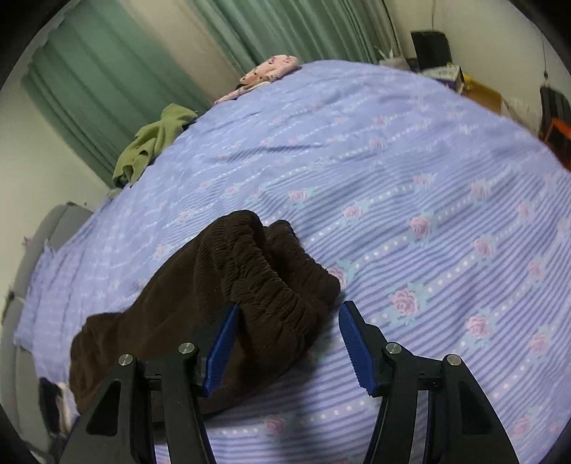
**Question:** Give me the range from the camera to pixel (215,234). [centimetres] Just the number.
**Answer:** 13.8

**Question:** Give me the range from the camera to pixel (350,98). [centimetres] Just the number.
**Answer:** 35.7

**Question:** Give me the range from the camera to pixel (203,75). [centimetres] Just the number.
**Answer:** 126.6

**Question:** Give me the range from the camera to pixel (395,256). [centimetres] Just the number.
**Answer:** 16.1

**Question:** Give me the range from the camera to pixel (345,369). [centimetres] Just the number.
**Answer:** 13.2

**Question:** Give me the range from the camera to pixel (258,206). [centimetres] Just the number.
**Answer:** 26.2

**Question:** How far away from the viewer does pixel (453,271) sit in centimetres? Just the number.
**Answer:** 13.3

